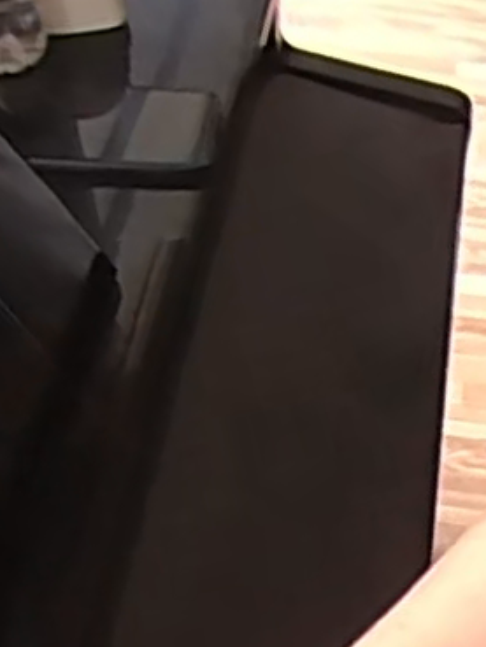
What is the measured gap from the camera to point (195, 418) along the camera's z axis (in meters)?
0.704

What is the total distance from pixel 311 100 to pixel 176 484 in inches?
16.06

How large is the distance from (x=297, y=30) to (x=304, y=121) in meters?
1.359

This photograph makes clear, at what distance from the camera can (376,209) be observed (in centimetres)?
101.0

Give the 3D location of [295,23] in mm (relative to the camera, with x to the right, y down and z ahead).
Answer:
(110, -602, 2251)

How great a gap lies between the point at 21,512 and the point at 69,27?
365mm

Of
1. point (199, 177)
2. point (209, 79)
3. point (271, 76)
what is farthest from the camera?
point (209, 79)

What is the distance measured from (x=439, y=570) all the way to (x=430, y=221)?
657 mm

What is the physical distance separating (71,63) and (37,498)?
341 millimetres

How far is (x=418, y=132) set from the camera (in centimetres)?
99.0

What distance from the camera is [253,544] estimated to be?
2.375 feet

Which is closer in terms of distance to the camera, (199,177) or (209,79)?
(199,177)

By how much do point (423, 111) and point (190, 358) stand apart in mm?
407

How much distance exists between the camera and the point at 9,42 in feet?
2.651

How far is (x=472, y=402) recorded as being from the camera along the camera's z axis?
169.3 centimetres

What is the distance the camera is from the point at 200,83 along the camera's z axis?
3.534 feet

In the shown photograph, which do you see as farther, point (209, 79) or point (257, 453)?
point (209, 79)

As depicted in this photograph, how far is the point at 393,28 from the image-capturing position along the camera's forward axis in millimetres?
2417

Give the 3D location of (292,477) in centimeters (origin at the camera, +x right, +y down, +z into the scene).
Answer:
(3.3, 10.5, 73.5)

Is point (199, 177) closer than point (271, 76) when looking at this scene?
Yes

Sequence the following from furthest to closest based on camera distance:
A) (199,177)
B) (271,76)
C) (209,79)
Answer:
(209,79), (271,76), (199,177)

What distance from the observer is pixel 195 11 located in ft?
3.283

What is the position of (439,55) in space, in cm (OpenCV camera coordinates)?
(41.9, -56.8, 232.5)
